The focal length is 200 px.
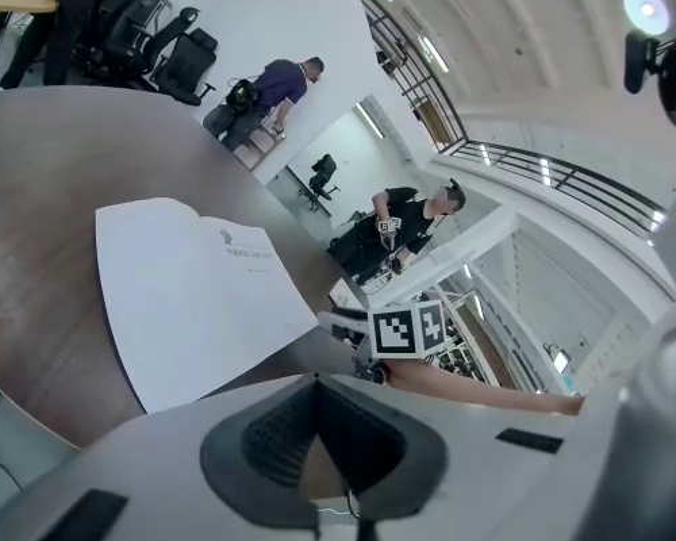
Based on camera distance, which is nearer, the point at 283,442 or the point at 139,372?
the point at 283,442

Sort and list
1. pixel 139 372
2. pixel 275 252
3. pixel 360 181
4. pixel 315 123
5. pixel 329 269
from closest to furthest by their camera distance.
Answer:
pixel 139 372, pixel 275 252, pixel 329 269, pixel 315 123, pixel 360 181

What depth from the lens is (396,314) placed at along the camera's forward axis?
245 millimetres

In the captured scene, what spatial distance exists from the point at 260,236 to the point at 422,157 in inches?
179.69

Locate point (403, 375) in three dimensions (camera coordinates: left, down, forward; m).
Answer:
(-0.093, 0.143, 0.259)

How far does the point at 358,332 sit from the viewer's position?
296mm

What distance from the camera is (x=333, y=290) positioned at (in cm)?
66.9

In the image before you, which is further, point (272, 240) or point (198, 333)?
point (272, 240)

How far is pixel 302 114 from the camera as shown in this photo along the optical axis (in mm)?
2008

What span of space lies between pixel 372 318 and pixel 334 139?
4.98 meters

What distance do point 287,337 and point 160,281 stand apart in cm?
23.1

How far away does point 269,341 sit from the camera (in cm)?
30.6

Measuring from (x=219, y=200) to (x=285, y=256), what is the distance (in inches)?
8.68

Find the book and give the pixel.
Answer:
(192,292)

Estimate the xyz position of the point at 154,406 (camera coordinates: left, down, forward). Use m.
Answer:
(0.168, 0.129, 0.123)

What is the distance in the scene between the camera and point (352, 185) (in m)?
4.86

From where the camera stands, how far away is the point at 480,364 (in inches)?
56.54

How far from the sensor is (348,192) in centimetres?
493.6
